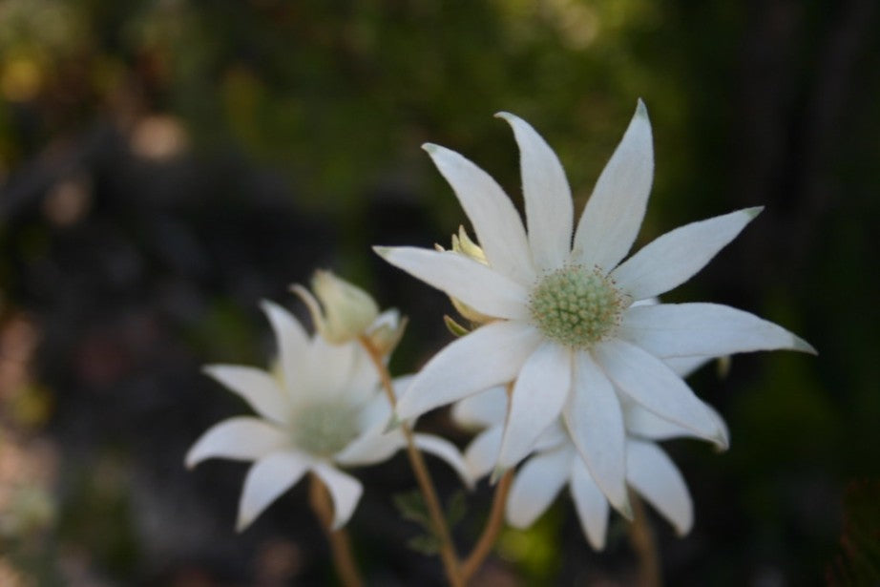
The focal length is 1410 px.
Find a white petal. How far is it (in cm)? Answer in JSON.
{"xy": [702, 330], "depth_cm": 20.5}
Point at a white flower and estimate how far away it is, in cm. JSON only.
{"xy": [578, 307], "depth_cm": 21.7}
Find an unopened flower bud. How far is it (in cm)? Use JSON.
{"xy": [476, 256], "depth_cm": 21.6}
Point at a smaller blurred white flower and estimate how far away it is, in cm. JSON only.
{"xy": [307, 420], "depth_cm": 26.0}
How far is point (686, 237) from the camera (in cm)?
21.1
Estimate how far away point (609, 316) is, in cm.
22.3
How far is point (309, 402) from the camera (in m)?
0.260
